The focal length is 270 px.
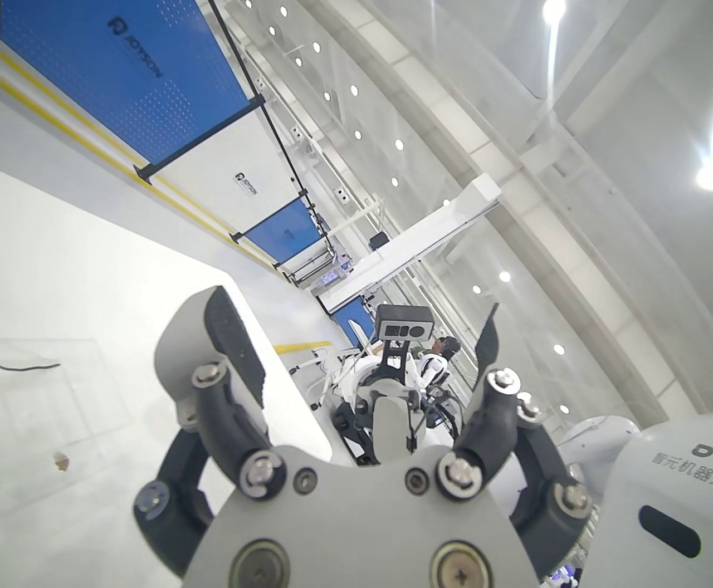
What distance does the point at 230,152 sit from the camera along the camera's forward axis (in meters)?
2.46

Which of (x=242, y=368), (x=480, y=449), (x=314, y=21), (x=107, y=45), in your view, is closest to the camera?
(x=480, y=449)

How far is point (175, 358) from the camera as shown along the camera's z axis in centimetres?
9.4

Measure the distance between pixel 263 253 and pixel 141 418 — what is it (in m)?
4.44

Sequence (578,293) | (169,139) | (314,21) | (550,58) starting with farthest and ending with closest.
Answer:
1. (314,21)
2. (578,293)
3. (550,58)
4. (169,139)

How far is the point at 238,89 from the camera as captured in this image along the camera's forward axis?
6.569 ft

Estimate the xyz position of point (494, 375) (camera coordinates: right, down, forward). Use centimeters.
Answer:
(4.8, 2.9, 9.6)

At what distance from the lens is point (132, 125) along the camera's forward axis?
1784 millimetres

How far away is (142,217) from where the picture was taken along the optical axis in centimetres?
185.2

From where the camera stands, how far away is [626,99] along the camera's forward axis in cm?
383.6

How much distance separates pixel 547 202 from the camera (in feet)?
18.42

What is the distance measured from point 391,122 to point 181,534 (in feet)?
25.98

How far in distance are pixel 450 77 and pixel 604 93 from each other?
3.26 m

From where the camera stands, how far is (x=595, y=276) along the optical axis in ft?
17.30

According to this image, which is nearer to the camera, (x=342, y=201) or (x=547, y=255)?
(x=547, y=255)

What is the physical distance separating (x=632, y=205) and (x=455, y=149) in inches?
141.22

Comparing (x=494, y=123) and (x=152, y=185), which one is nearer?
(x=152, y=185)

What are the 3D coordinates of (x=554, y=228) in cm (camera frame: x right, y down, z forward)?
(407.9, -140.1, 553.0)

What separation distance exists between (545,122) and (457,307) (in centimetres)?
455.6

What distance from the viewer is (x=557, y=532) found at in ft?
0.21

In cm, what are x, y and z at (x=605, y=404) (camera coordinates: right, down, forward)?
(523.9, 238.1, 540.0)

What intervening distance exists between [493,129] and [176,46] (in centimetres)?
634.6

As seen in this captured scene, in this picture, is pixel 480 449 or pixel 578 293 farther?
pixel 578 293
